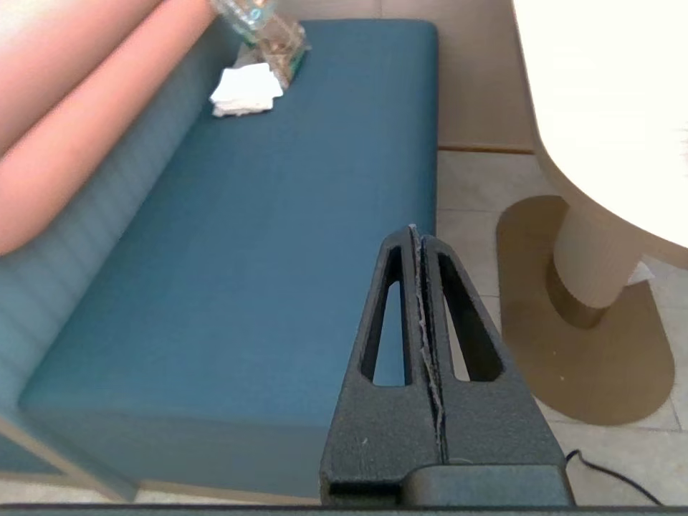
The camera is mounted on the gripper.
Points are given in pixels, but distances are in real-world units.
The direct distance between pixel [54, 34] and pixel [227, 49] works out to 587 millimeters.
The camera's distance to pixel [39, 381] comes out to 657 millimeters.
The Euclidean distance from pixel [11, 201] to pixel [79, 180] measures 104 millimeters.
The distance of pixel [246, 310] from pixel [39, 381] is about 295 millimeters.
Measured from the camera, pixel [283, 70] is 1078 millimeters away.
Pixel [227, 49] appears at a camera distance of 1144 millimeters.
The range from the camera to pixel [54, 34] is 608 millimeters.
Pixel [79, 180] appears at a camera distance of 642 millimeters.
